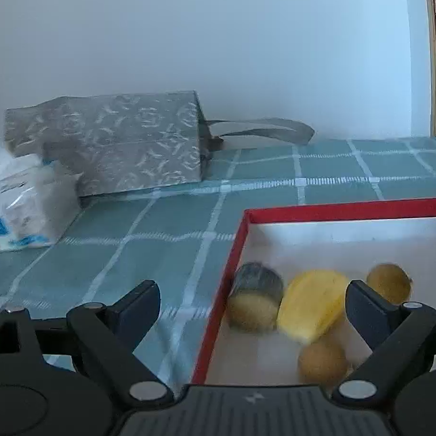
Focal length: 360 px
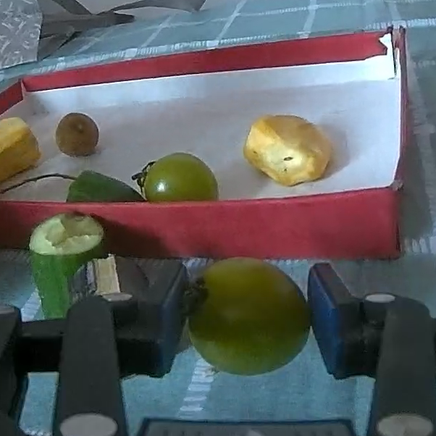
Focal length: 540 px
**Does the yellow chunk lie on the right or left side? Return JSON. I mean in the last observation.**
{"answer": "right"}

